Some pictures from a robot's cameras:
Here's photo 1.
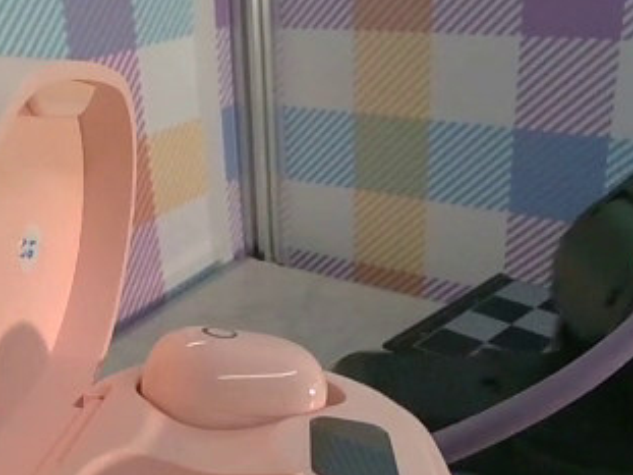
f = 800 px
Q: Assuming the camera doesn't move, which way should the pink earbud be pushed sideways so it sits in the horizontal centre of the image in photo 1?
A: right
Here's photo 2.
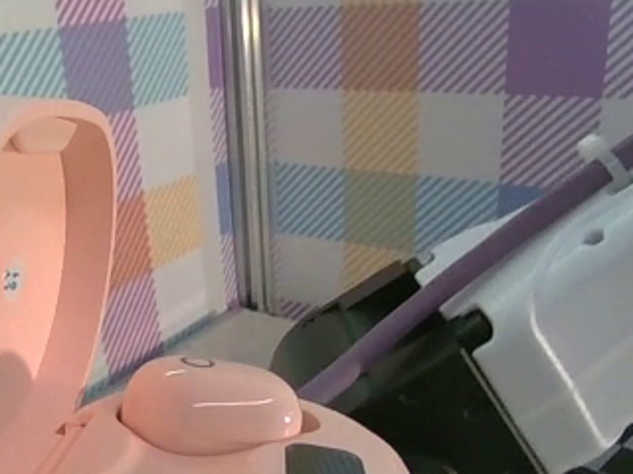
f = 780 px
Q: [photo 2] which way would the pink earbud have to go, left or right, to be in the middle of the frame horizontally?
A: right
